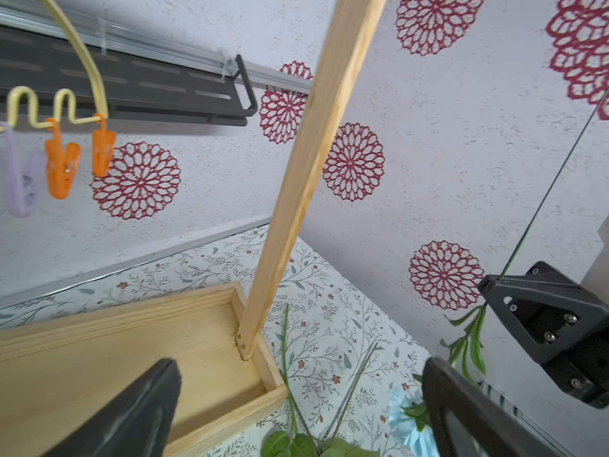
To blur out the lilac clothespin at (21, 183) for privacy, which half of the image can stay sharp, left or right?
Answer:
right
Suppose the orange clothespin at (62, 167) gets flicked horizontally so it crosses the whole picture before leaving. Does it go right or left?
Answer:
right
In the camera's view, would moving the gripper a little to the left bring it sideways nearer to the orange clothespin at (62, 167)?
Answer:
yes
